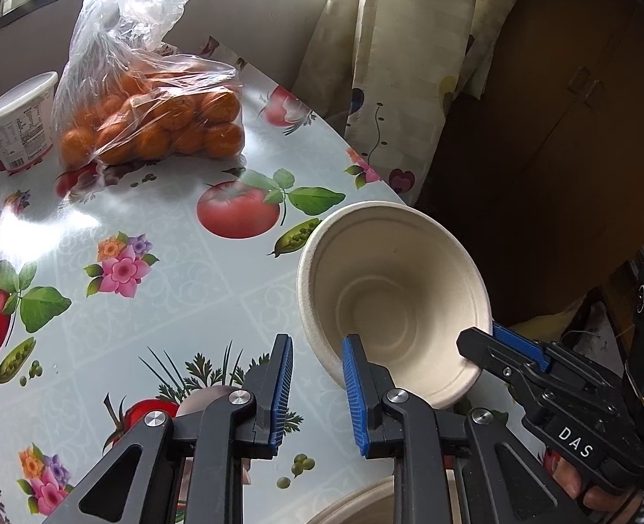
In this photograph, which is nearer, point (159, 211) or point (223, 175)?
point (159, 211)

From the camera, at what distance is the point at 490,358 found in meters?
0.129

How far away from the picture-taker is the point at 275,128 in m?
0.290

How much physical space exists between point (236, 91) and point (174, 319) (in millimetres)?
221

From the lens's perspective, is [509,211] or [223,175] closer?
[223,175]

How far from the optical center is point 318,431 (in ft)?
0.468

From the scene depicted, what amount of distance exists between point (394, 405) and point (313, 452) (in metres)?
0.094

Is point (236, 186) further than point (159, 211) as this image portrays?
Yes

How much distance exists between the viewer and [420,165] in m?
0.410

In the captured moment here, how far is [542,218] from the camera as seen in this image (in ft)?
2.011

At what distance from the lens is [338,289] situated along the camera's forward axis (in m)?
0.181

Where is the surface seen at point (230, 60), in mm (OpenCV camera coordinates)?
(-132, -301, 321)

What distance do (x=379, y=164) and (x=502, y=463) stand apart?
422 mm

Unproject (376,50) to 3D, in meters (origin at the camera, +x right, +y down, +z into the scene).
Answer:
(0.078, -0.296, 0.306)

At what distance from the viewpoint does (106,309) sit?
0.460 ft

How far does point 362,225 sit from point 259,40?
19.27 inches

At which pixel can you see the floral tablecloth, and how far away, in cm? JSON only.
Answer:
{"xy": [143, 285], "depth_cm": 15.9}

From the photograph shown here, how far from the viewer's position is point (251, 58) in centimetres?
43.4
